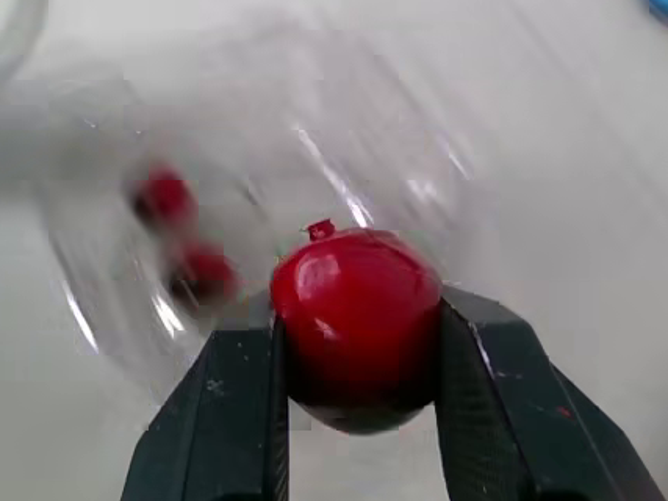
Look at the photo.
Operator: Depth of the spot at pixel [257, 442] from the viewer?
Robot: Roughly 6.2cm
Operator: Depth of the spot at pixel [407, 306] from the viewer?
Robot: Roughly 8.3cm
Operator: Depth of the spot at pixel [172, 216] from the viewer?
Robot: Roughly 30.4cm
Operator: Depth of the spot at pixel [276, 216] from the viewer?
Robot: Roughly 30.2cm
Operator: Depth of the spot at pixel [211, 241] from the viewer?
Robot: Roughly 29.5cm
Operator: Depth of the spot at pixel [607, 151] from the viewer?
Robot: Roughly 32.3cm
